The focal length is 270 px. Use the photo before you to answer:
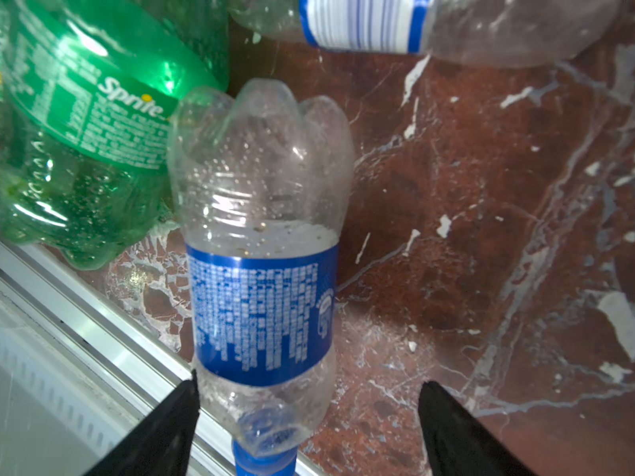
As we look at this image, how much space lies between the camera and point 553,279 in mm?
112

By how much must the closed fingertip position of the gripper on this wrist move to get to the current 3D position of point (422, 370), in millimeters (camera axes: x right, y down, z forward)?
(56, 9, 38)

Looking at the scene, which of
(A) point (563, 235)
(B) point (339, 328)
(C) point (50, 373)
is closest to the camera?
(A) point (563, 235)

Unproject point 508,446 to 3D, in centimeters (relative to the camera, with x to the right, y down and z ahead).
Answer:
(8.9, 9.1, 12.8)

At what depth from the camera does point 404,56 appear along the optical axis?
0.110m

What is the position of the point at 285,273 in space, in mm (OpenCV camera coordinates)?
(-10, 10, 80)

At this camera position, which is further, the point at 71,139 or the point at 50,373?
the point at 50,373

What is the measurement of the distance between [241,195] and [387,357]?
0.349 ft

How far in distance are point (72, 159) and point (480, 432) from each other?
142 millimetres

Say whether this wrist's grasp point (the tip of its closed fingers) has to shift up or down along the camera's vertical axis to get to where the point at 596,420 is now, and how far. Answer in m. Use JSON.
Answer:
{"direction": "down", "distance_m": 0.021}

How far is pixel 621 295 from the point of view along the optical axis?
4.22 inches

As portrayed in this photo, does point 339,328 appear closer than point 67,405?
Yes

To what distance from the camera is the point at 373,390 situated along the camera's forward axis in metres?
0.140

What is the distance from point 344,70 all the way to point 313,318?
0.097m

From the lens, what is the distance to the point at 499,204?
0.111 metres

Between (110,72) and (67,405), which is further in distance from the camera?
(67,405)

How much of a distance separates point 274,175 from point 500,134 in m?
0.091

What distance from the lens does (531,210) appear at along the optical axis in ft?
0.358

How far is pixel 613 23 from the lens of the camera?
94 millimetres

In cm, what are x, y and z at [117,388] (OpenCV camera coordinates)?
(-14.8, 10.4, 19.0)

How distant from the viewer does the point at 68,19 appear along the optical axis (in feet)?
0.221

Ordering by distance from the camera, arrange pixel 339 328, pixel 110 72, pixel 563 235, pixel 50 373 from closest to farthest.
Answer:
pixel 110 72 → pixel 563 235 → pixel 339 328 → pixel 50 373

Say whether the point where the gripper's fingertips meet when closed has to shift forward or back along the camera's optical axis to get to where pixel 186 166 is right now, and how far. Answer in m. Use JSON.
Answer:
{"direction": "back", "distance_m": 0.018}

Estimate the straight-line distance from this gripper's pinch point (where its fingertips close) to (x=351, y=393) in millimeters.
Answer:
61

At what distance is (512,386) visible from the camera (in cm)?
12.3

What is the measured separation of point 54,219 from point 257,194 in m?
0.086
